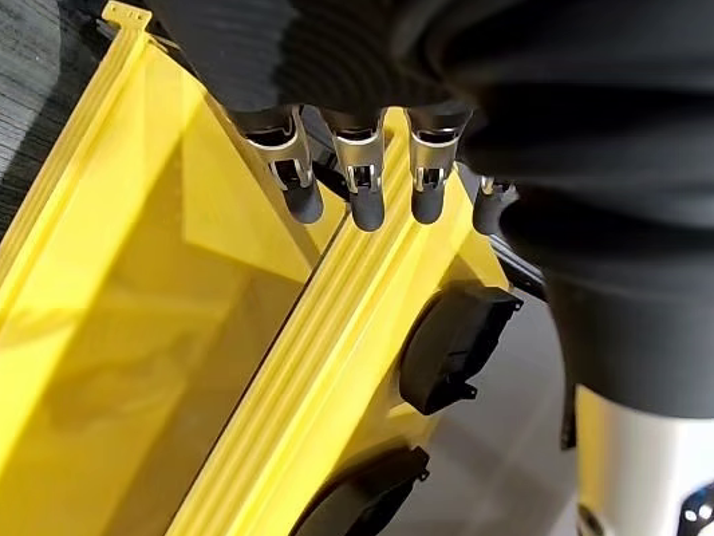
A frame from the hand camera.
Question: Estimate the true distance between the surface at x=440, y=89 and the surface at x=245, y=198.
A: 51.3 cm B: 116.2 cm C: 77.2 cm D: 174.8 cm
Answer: A: 51.3 cm

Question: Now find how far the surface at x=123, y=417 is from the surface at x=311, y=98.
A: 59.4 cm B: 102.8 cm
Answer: A: 59.4 cm

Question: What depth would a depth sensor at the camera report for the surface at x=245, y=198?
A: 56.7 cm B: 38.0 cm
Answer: A: 56.7 cm

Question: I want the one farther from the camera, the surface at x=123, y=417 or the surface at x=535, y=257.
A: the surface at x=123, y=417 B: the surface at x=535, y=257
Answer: A: the surface at x=123, y=417

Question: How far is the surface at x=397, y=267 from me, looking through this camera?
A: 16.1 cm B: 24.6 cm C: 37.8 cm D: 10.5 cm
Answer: B: 24.6 cm

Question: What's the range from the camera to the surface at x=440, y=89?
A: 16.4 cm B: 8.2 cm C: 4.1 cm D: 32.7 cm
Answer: B: 8.2 cm

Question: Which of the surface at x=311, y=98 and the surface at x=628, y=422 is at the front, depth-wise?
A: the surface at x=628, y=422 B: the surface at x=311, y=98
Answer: A: the surface at x=628, y=422

